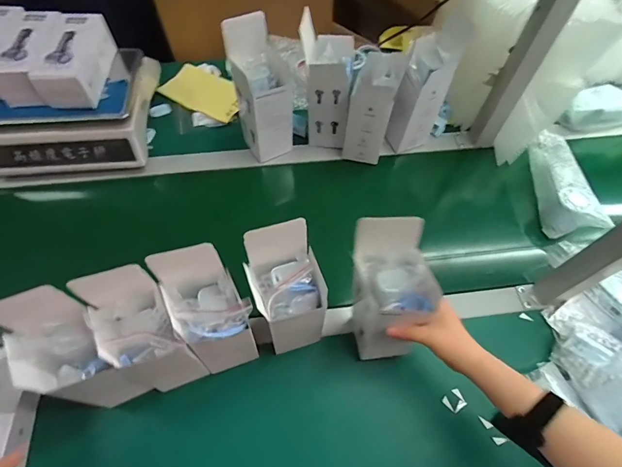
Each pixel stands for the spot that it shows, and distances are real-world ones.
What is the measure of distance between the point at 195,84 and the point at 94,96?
44.5 centimetres

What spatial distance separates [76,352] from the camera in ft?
1.363

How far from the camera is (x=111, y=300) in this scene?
1.326ft

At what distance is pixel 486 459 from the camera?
51.4 cm

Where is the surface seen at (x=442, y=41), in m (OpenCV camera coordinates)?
(0.215, -0.313, 0.620)

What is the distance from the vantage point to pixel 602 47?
24.42 inches

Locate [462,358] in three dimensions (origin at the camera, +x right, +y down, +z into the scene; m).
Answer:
(0.178, 0.146, 0.445)

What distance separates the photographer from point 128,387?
1.606 ft

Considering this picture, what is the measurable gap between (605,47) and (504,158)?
0.760 ft

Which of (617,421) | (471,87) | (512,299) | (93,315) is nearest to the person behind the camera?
(93,315)

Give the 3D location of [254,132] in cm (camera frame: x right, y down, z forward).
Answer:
(-10.3, -18.3, 69.0)

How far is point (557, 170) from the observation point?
0.681 m

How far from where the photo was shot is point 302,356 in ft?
1.865

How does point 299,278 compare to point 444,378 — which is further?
point 444,378

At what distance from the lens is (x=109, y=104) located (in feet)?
2.204

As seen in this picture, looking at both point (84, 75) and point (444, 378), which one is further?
point (84, 75)

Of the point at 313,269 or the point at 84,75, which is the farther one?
the point at 84,75

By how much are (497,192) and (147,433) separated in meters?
0.845

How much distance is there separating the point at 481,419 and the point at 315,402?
0.235 meters

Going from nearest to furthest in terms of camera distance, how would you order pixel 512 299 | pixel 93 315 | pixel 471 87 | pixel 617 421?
pixel 93 315
pixel 617 421
pixel 512 299
pixel 471 87

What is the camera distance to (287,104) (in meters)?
0.665

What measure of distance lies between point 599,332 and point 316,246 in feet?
2.069

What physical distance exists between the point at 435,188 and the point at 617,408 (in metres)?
0.592
